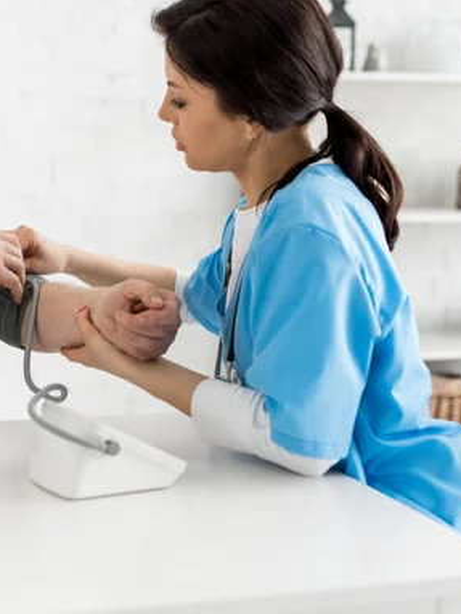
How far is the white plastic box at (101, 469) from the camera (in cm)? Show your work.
Edges: (37, 408), (183, 473)
Physical size ≈ 17.7 cm
Apparent size = √((183 − 37)² + (473 − 408)²) = 160 px
Focal length ≈ 1230 px
Depth = focal length × physical size / apparent size = 1230 × 17.7 / 160 = 136.1 cm
